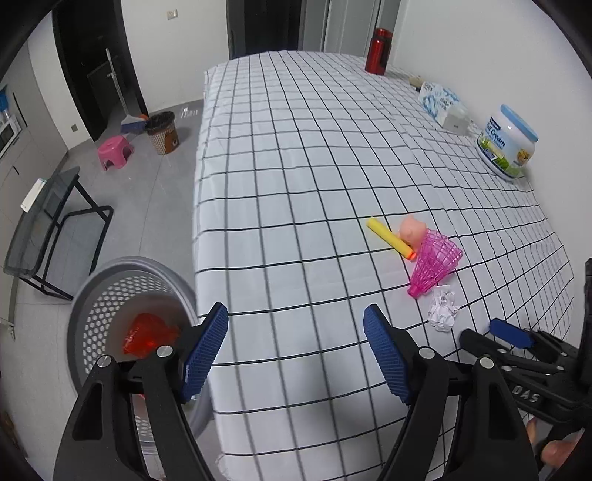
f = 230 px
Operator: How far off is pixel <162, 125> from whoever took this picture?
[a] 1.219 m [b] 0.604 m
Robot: a
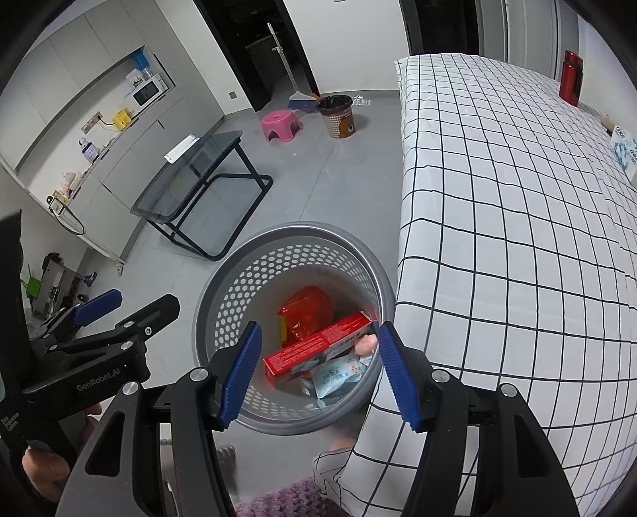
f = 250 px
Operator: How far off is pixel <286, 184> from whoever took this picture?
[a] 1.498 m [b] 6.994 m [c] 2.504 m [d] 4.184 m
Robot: a
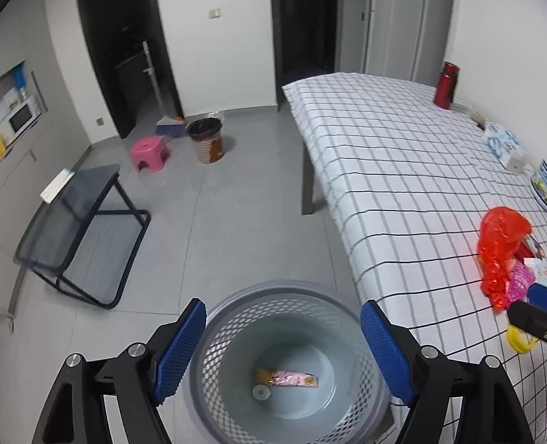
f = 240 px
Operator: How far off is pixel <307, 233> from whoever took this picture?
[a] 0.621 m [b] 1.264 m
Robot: b
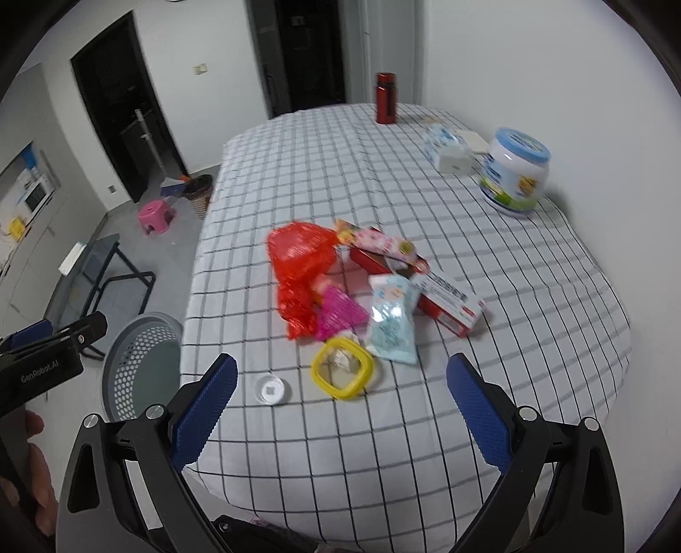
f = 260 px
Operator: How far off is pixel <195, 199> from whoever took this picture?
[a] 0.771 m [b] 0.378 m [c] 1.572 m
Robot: c
